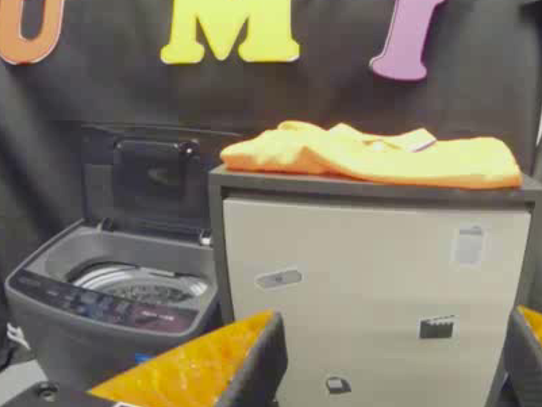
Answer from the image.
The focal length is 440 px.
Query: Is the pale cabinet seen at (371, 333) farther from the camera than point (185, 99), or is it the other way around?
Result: Point (185, 99) sits farther back.
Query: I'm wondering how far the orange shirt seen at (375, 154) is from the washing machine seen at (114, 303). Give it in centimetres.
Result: I'd say 47.7 centimetres.
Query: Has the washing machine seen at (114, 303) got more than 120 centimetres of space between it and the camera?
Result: No.
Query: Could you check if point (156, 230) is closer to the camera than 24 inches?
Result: No.
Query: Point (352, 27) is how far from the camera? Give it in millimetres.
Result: Approximately 965 millimetres.
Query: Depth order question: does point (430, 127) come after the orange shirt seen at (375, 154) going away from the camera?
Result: Yes.
